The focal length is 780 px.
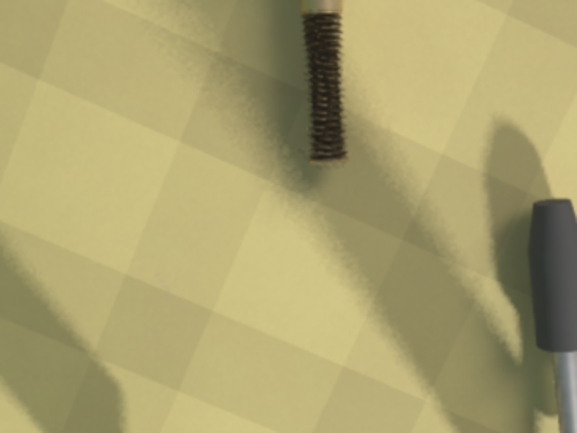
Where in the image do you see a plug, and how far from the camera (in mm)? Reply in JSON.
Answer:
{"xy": [561, 310], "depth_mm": 107}

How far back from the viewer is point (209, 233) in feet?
0.388

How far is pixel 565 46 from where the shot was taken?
0.360 ft

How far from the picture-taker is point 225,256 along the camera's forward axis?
0.390ft

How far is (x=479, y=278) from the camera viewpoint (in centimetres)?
11.6

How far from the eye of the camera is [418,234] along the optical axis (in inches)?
4.55

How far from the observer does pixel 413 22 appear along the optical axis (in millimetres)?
111

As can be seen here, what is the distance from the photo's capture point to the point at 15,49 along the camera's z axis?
11.7 centimetres
